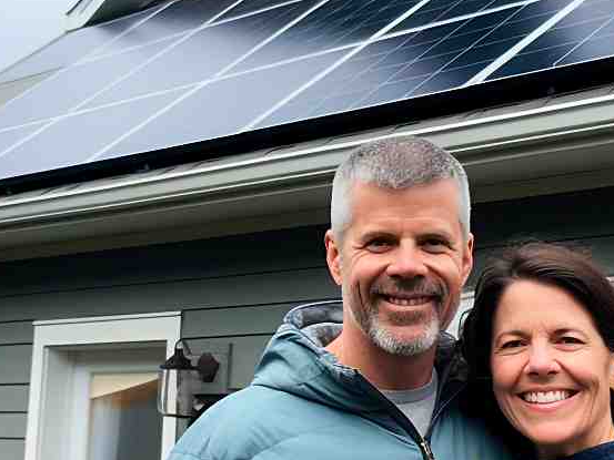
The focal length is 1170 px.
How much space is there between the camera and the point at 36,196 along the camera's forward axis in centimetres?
669

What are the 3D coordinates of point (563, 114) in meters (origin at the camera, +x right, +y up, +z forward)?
(0.98, 0.44, 4.47)

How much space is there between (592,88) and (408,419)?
115 inches

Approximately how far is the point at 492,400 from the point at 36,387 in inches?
214

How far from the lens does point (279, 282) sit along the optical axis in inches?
242

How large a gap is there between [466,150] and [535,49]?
734 millimetres

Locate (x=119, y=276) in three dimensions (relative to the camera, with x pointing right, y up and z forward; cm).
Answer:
(-112, -28, 700)

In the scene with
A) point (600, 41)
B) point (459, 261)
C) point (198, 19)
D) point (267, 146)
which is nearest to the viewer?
point (459, 261)

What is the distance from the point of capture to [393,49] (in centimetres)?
621

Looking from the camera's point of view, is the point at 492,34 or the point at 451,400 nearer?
the point at 451,400

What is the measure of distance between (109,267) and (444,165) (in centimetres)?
512

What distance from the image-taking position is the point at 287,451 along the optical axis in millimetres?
2093

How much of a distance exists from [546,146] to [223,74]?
9.95 ft

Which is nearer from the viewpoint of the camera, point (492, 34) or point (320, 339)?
point (320, 339)

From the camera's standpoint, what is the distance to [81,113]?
7.89 metres

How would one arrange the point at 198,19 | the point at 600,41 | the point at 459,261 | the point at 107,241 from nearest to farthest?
the point at 459,261, the point at 600,41, the point at 107,241, the point at 198,19

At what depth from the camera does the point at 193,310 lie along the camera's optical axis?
21.5 feet

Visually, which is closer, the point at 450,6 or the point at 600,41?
the point at 600,41

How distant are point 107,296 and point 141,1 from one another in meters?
4.45

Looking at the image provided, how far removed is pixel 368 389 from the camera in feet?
7.09

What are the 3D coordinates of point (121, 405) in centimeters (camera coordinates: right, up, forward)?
(-114, -108, 720)

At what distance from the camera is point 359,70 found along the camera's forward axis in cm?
611

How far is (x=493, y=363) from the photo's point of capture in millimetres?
2228
